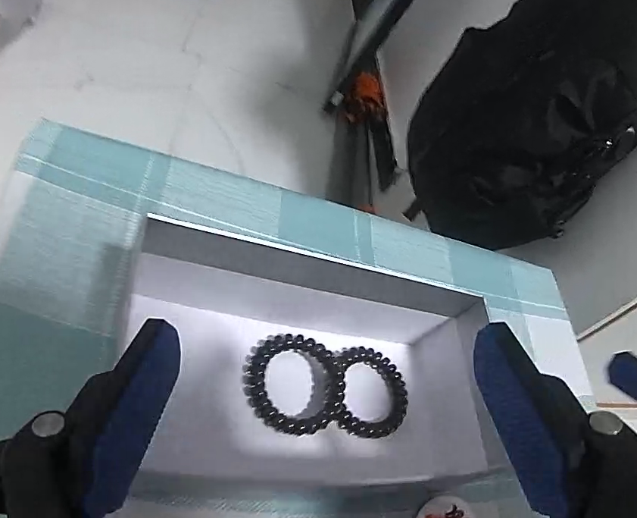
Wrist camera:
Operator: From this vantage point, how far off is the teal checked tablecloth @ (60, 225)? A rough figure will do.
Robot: about 21 centimetres
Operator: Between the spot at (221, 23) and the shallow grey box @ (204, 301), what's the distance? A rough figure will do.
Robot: about 118 centimetres
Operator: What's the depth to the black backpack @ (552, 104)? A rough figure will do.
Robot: about 43 centimetres
